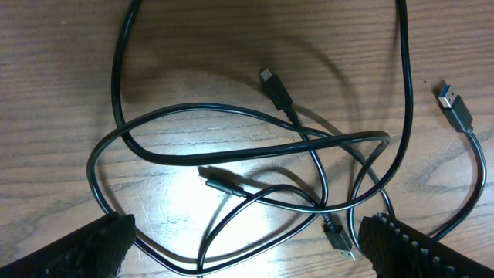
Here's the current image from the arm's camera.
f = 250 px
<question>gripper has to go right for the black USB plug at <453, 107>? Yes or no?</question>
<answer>yes</answer>
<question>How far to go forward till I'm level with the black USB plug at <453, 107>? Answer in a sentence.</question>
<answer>I'd say 10 cm.</answer>
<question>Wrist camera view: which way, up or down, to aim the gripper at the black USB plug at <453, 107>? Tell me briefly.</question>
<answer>Up, as the camera sees it.</answer>
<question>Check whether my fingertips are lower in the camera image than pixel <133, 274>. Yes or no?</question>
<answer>No.</answer>
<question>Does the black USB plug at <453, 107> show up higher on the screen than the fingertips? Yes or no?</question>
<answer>Yes.</answer>
